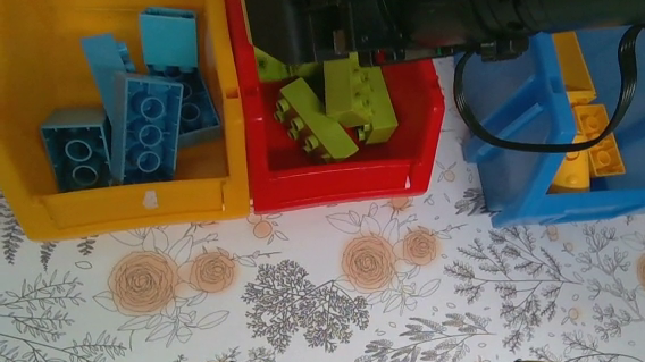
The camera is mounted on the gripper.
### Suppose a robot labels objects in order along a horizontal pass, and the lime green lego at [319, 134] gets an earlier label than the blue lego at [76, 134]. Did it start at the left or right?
right

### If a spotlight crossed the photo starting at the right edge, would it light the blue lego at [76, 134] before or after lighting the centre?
after

